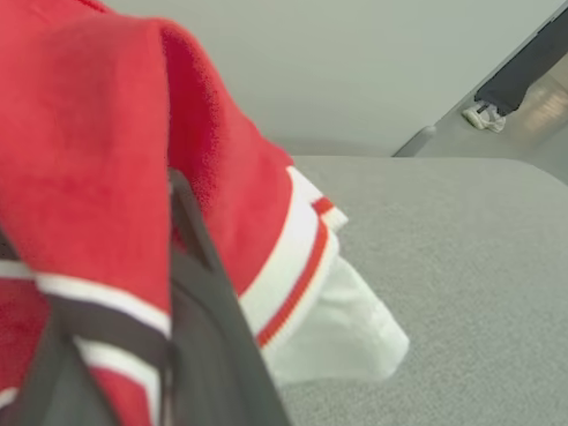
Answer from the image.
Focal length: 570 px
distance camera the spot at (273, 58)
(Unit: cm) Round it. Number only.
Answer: 73
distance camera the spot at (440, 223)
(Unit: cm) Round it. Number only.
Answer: 54
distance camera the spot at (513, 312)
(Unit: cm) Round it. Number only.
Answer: 49
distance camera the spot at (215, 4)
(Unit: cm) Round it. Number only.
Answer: 60
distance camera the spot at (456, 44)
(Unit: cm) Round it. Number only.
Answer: 96
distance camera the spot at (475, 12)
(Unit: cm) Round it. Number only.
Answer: 91
